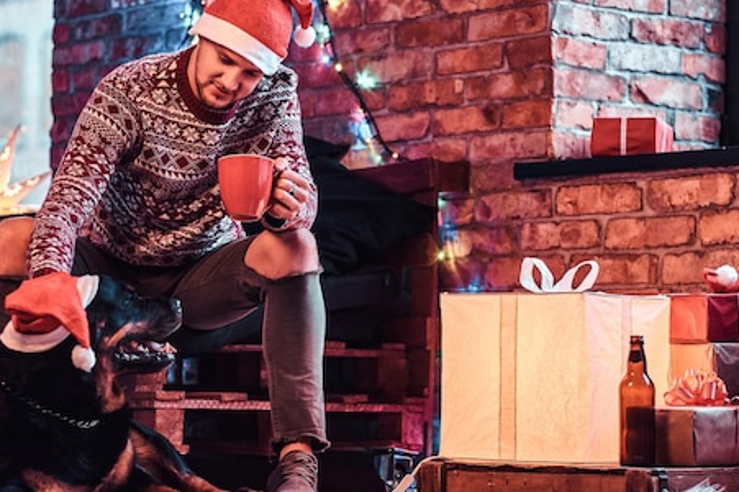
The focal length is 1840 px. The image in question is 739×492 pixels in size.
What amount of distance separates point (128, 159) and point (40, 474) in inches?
30.5

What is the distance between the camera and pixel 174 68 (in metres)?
3.65

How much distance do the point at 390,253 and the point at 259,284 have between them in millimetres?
1028

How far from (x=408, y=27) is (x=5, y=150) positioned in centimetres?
157

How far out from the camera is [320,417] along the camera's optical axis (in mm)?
3608

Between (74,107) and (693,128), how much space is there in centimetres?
195

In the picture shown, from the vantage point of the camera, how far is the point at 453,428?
3.55 m

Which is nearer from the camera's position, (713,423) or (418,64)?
(713,423)

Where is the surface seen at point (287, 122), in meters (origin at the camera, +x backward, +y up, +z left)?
(-3.73, 0.25, 0.17)

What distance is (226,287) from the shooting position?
3.68m

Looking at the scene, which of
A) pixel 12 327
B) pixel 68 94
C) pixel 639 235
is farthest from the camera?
pixel 68 94

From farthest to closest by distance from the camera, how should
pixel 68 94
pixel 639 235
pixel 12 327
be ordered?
pixel 68 94 → pixel 639 235 → pixel 12 327

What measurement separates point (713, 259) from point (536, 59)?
2.11ft

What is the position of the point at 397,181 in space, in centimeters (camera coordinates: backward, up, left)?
(-456, 16, -7)

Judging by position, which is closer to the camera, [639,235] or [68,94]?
[639,235]

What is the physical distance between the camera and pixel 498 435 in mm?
3494

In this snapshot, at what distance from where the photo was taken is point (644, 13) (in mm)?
4511

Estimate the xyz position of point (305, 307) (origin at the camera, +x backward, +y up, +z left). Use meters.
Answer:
(-3.58, -0.12, 0.12)

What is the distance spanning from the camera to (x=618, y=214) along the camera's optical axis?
169 inches

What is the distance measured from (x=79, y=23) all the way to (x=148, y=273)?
194 centimetres

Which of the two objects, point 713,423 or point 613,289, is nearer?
point 713,423

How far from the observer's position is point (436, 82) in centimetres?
460

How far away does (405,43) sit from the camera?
4673 mm
